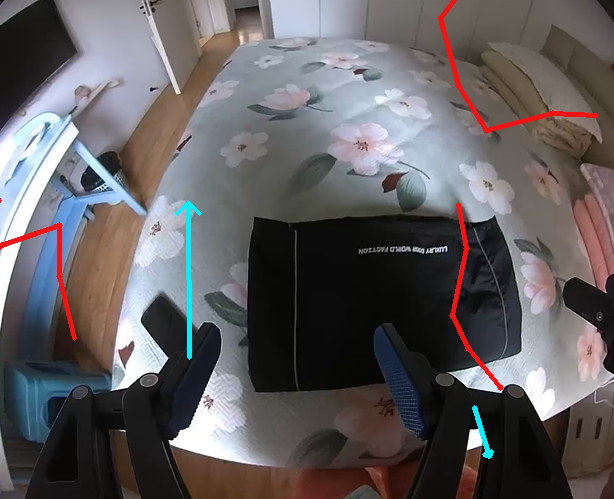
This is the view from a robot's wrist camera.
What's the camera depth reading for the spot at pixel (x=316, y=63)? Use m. About 0.952 m.
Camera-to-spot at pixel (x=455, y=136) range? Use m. Its depth is about 0.739 m.
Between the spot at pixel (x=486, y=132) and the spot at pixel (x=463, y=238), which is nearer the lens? Going with the spot at pixel (x=463, y=238).
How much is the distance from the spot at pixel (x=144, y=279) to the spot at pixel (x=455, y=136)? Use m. Straight line: 1.032 m.
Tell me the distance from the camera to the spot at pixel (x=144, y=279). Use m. That's 0.534 m.
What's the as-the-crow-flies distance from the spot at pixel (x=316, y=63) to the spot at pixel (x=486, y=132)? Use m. roughly 0.774 m
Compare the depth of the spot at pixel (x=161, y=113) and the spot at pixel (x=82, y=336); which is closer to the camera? The spot at pixel (x=82, y=336), I think.
